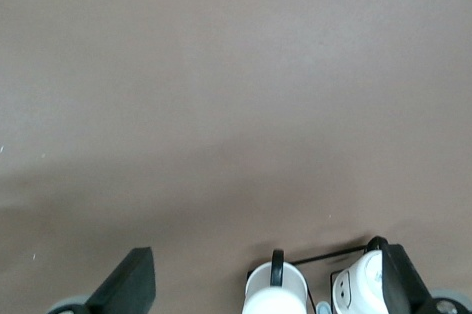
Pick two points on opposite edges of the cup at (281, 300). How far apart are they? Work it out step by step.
True size ~ 8.0 cm
Endpoints: (245, 299), (305, 301)
Size in the image = sqrt((305 - 245)**2 + (301 - 299)**2) = 60 px
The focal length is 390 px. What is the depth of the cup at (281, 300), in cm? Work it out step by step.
Distance from the camera = focal length * true size / size in the image = 390 * 8.0 / 60 = 52.0 cm
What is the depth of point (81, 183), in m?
0.62
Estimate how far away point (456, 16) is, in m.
0.62
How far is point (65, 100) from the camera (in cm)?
60.9
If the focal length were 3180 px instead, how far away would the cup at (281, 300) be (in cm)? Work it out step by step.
Distance from the camera = focal length * true size / size in the image = 3180 * 8.0 / 60 = 424.0 cm
